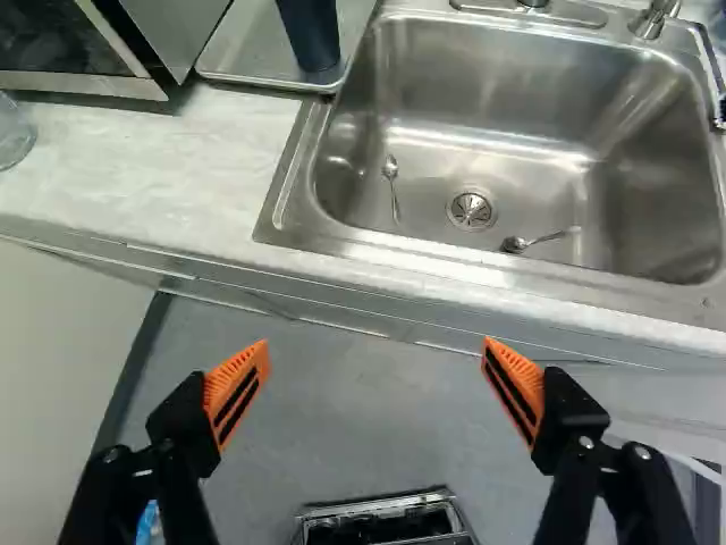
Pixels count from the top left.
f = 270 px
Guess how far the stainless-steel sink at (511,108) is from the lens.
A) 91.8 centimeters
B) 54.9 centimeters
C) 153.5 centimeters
B)
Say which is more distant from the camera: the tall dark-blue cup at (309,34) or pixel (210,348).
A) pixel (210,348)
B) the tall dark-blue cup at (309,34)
A)
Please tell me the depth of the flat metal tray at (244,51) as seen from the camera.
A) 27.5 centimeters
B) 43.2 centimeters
B)
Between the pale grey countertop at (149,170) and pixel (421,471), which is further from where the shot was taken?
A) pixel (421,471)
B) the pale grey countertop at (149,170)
A)
